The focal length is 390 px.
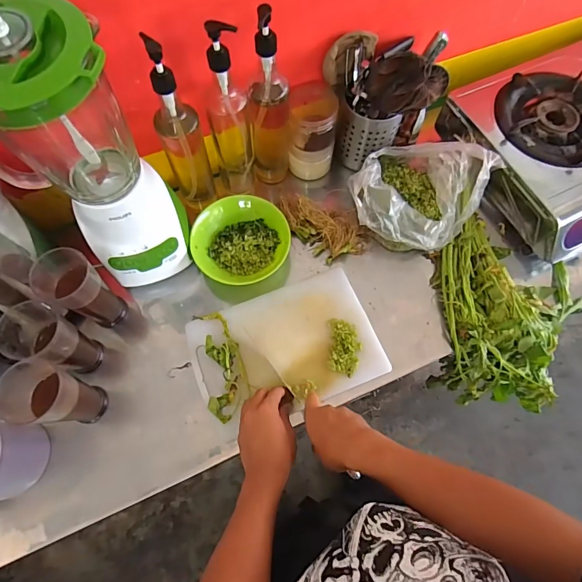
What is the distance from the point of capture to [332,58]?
2.093 feet

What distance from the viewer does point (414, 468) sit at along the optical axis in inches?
16.96

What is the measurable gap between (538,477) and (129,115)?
1585 millimetres

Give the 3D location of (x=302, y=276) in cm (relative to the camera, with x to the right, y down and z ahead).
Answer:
(2.1, -2.6, 70.3)

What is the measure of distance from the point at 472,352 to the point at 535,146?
0.387 m

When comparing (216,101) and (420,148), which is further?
(420,148)

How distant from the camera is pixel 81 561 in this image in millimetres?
1182

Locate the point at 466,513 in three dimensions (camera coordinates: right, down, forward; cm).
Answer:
(17.6, 22.3, 38.8)

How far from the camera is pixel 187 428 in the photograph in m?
0.620

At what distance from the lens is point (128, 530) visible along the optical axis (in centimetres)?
123.6

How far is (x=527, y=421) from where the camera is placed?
1.388m

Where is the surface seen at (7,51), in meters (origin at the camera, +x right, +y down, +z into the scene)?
(-0.263, -0.222, 0.359)

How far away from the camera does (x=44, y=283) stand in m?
0.576

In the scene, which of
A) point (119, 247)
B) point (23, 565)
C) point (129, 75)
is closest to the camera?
point (129, 75)

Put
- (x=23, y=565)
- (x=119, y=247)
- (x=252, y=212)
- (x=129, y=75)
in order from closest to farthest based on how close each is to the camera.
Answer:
(x=129, y=75), (x=119, y=247), (x=252, y=212), (x=23, y=565)

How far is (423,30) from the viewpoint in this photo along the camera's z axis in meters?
0.682

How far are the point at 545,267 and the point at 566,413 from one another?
0.948m

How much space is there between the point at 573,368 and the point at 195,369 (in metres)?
1.405

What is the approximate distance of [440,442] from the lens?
1.357 m

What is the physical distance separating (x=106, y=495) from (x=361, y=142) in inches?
28.95

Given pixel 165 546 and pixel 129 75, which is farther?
pixel 165 546

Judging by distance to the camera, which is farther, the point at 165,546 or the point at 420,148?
the point at 165,546

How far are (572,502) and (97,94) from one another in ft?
5.483
